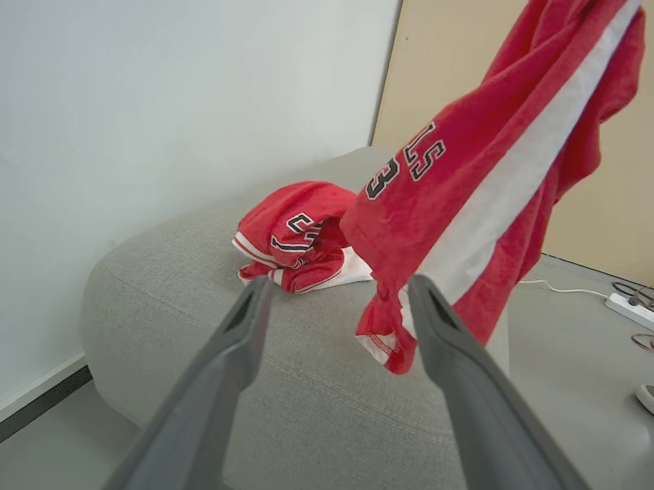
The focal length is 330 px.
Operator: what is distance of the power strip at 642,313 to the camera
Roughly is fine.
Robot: Estimated at 108 cm.
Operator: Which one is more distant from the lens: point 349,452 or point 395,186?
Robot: point 349,452
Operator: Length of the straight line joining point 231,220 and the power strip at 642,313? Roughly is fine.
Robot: I'd say 139 cm.
